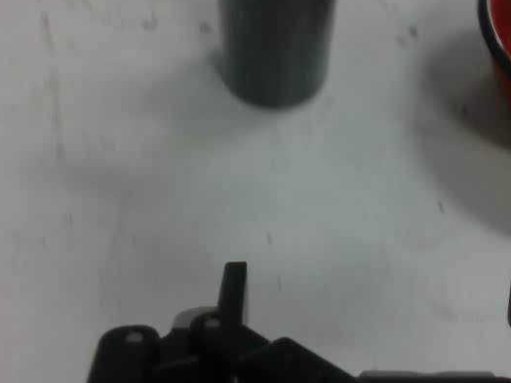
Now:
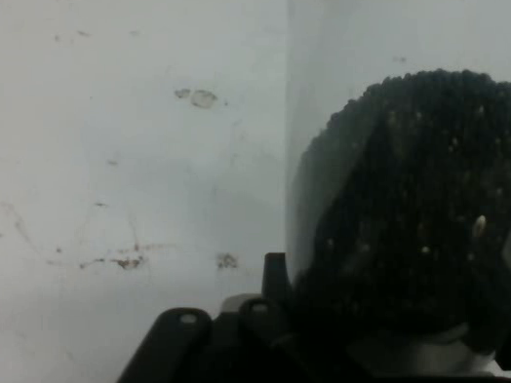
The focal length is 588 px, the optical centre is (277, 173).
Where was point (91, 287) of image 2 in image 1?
[128, 38]
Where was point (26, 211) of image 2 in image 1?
out of view
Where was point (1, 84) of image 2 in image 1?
out of view
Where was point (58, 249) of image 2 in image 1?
[108, 17]
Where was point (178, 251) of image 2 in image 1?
[178, 23]
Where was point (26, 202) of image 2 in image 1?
out of view
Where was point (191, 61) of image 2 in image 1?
out of view
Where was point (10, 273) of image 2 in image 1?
[82, 27]
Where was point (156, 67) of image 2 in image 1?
out of view
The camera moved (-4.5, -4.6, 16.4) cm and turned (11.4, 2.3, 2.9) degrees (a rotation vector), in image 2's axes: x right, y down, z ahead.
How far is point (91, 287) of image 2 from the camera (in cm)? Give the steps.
Same point in image 1: (128, 38)
Lens distortion: small
Corrected for the turn = (128, 38) rotated by (-11.4, -2.3, -2.9) degrees = (103, 165)
Parallax in y = 165 - 287 = -122 px
Pixels from centre = 165 - 173 = -8 px
Depth = (focal length * move down - pixels from centre * move ahead) / parallax = (588 * (-4.6) - (-8) * 16.4) / (-122) = (-2704.8 - (-131.2)) / (-122) = -2573.6 / (-122) = 21.1 cm
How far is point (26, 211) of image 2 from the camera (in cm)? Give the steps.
Same point in image 1: out of view, so can't triangulate
Estimated depth: about 23.1 cm
